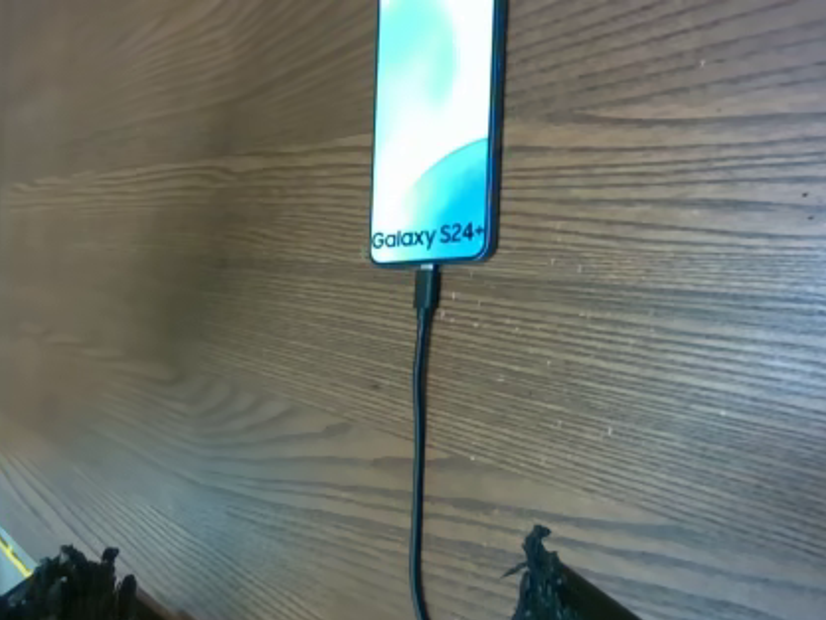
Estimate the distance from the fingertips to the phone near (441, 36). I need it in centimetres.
30.2 cm
